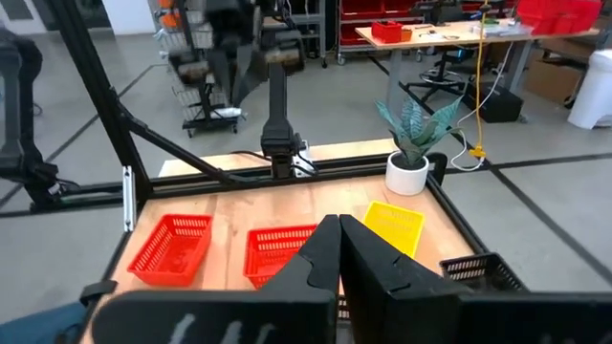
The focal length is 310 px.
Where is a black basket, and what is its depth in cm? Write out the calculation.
Location: (481, 271)
Edge pixels: (443, 272), (513, 272)
Size in the image = 513 - 443 = 70 px
Real size ~ 11.3 cm
Depth = focal length * real size / size in the image = 310 * 11.3 / 70 = 50.0 cm
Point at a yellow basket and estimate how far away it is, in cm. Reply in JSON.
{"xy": [396, 223], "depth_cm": 64.7}
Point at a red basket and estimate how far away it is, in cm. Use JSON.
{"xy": [166, 262], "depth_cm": 62.3}
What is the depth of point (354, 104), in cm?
320.6
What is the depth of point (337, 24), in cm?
404.6
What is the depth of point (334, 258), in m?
0.072
